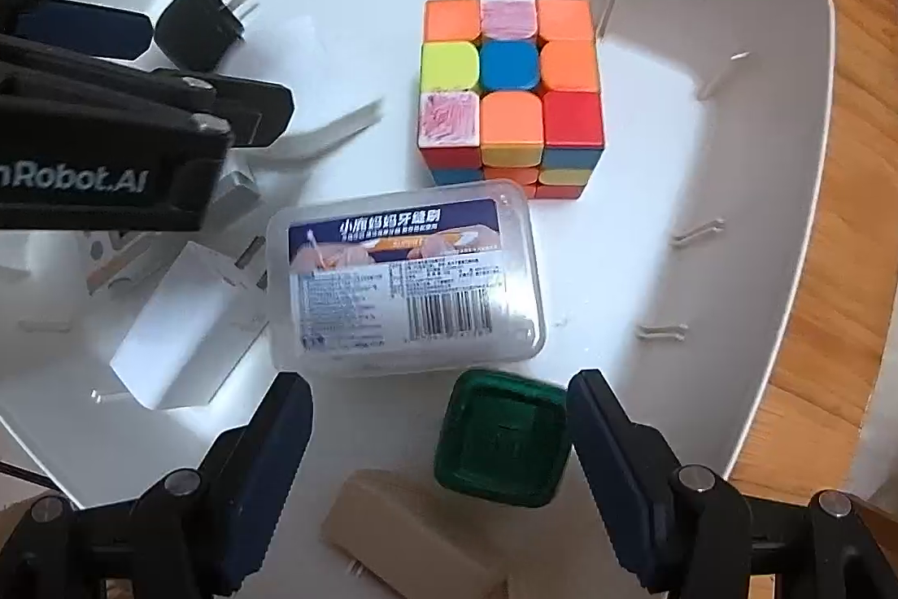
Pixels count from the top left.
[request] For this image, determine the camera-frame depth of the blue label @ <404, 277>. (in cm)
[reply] 15.0 cm
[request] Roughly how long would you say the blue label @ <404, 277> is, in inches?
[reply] 2.6 in
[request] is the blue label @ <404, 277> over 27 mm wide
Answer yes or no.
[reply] yes
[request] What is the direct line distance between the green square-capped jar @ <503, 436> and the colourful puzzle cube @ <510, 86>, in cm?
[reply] 9.8 cm
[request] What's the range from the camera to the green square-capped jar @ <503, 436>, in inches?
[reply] 5.1 in
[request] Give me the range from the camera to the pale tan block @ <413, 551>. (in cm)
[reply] 12.8 cm
